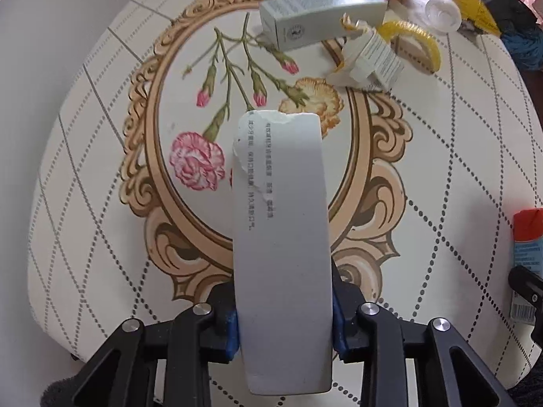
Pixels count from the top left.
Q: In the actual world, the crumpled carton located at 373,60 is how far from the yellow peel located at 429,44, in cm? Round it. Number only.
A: 7
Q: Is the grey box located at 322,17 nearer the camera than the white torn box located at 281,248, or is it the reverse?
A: white torn box
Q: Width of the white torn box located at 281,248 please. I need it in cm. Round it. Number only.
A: 3
